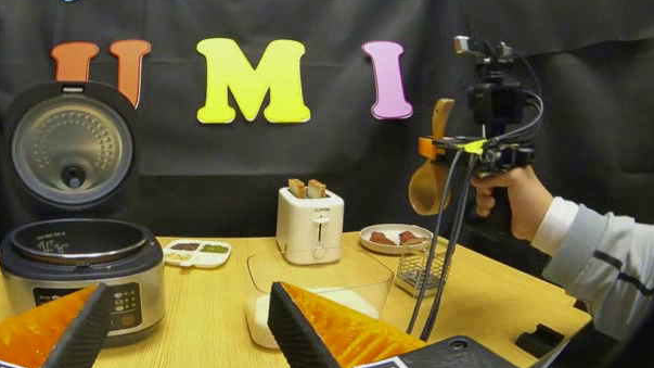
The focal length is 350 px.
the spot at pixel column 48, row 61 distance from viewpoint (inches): 30
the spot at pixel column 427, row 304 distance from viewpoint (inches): 23
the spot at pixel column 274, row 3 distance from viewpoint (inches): 40
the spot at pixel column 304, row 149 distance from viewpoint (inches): 43
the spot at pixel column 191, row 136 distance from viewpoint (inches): 38
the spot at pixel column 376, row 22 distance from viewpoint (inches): 45
